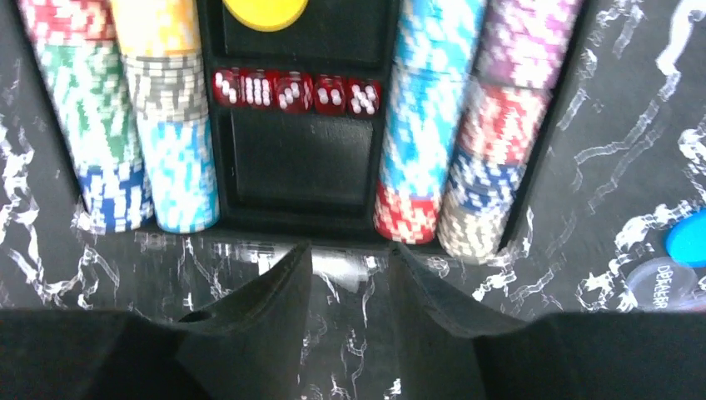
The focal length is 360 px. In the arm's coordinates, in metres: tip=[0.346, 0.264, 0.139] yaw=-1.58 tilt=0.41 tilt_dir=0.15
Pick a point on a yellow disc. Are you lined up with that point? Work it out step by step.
Yellow disc: pixel (265, 16)
Going straight down, the gripper lands at: (350, 159)
Offset right in the picture ≈ -0.046 m
Offset up in the picture ≈ 0.086 m
Picture right, in the arm's axes = (cos(yaw), sin(yaw)) = (cos(-1.58), sin(-1.58)) = (-0.009, -1.000)
Picture up, in the arm's axes = (-sin(yaw), cos(yaw)) = (1.000, -0.009)
Move = offset right * picture right + offset up * picture up = -0.046 * (-0.009, -1.000) + 0.086 * (1.000, -0.009) = (0.086, 0.045) m
Goal = tip + move = (0.346, 0.264) + (0.086, 0.045) = (0.432, 0.309) m
Length of the move = sqrt(0.086^2 + 0.045^2) = 0.097 m
Lined up (within 0.02 m)? 0.097 >= 0.02, so no
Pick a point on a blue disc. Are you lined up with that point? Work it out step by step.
Blue disc: pixel (177, 147)
Going straight down, the gripper lands at: (350, 159)
Offset right in the picture ≈ -0.095 m
Offset up in the picture ≈ 0.020 m
Picture right, in the arm's axes = (cos(yaw), sin(yaw)) = (cos(-1.58), sin(-1.58)) = (-0.009, -1.000)
Picture up, in the arm's axes = (-sin(yaw), cos(yaw)) = (1.000, -0.009)
Move = offset right * picture right + offset up * picture up = -0.095 * (-0.009, -1.000) + 0.020 * (1.000, -0.009) = (0.021, 0.095) m
Goal = tip + move = (0.346, 0.264) + (0.021, 0.095) = (0.367, 0.359) m
Length of the move = sqrt(0.021^2 + 0.095^2) = 0.097 m
Lined up (within 0.02 m)? 0.097 >= 0.02, so no
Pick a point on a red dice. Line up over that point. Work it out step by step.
Red dice: pixel (330, 87)
Going straight down, the gripper lands at: (350, 159)
Offset right in the picture ≈ -0.010 m
Offset up in the picture ≈ 0.050 m
Picture right, in the arm's axes = (cos(yaw), sin(yaw)) = (cos(-1.58), sin(-1.58)) = (-0.009, -1.000)
Picture up, in the arm's axes = (-sin(yaw), cos(yaw)) = (1.000, -0.009)
Move = offset right * picture right + offset up * picture up = -0.010 * (-0.009, -1.000) + 0.050 * (1.000, -0.009) = (0.050, 0.010) m
Goal = tip + move = (0.346, 0.264) + (0.050, 0.010) = (0.396, 0.274) m
Length of the move = sqrt(0.050^2 + 0.010^2) = 0.051 m
Lined up to begin with (within 0.02 m)? 0.051 >= 0.02, so no
